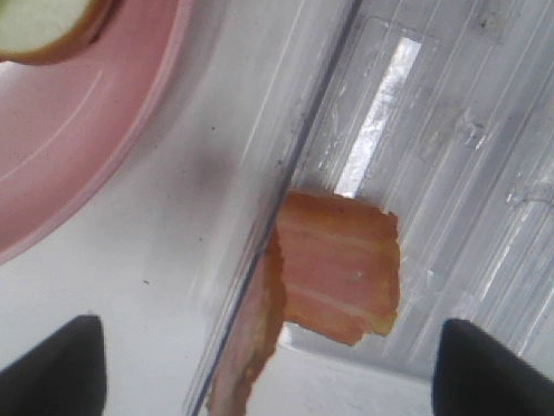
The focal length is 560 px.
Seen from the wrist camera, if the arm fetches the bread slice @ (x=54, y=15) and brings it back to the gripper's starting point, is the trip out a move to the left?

Yes.

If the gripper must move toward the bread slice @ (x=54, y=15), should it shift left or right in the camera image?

Left.

